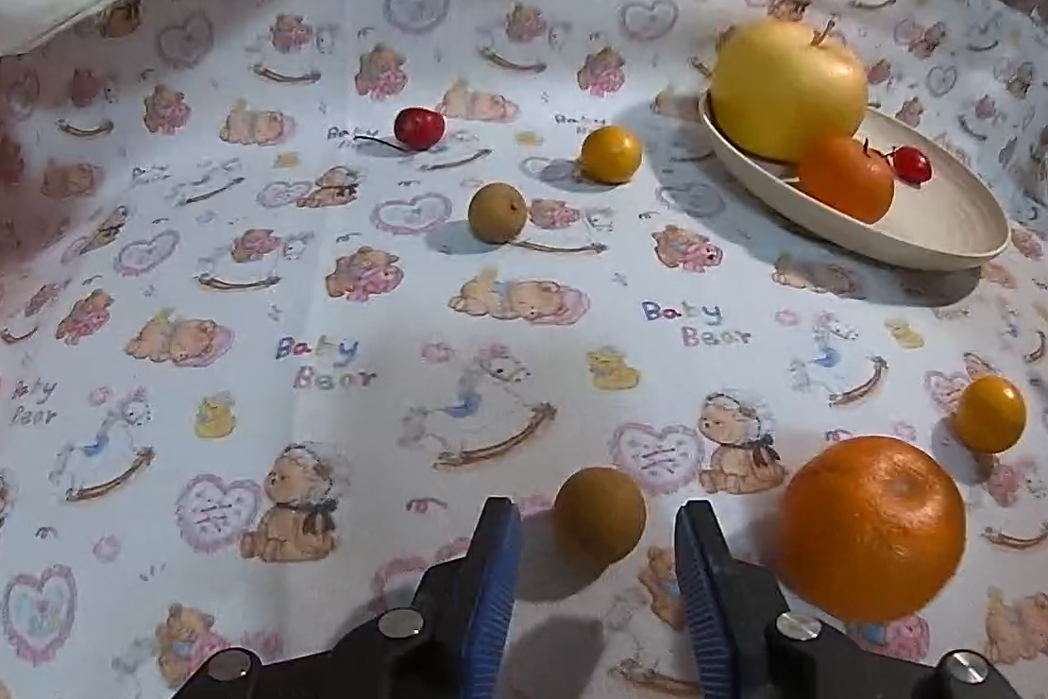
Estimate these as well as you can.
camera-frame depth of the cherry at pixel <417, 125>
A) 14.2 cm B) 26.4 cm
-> B
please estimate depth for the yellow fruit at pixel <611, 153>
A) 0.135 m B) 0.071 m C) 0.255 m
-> C
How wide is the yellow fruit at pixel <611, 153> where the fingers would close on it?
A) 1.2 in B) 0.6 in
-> A
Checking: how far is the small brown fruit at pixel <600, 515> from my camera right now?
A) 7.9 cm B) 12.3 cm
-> B
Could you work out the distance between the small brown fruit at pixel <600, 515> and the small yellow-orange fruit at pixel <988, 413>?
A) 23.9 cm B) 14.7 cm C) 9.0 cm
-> B
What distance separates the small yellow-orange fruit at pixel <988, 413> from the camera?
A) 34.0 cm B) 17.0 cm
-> B
